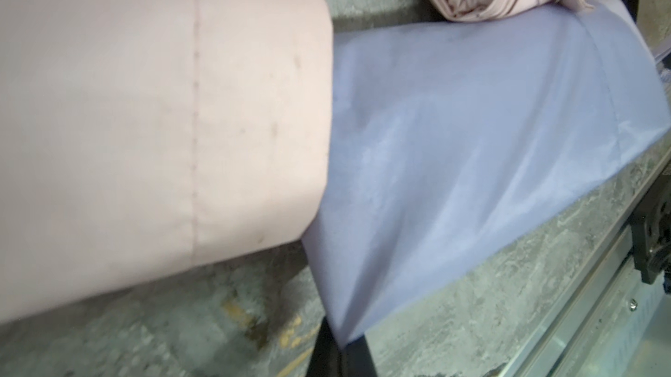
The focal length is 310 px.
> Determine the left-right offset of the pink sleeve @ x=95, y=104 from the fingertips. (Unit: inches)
left 1.5
